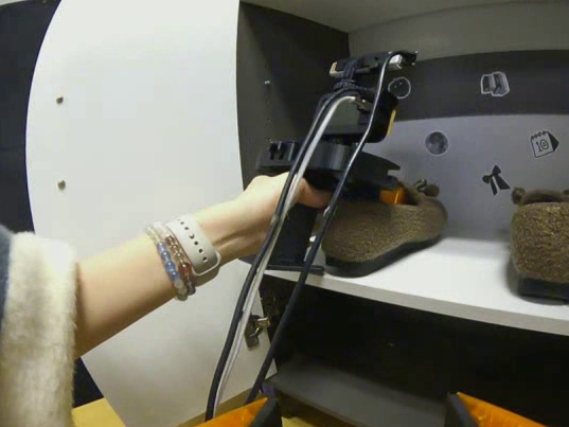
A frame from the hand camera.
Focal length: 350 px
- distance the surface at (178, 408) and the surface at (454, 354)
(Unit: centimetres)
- about 41.3 cm
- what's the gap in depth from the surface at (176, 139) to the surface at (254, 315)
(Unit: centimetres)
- about 6.6 cm
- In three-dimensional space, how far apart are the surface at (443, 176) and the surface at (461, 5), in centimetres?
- about 34.9 cm
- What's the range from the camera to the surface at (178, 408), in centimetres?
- about 35.4 cm
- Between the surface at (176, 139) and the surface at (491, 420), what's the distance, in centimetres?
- about 40.2 cm
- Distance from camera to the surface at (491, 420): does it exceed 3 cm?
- yes
